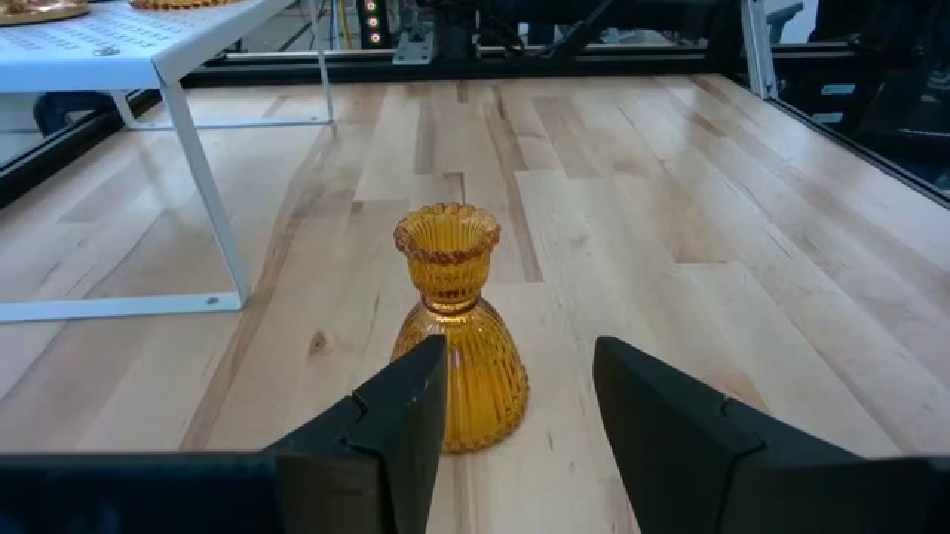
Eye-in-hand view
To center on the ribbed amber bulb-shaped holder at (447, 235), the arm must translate left.
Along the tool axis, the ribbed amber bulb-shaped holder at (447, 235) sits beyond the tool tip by 7.7 centimetres.
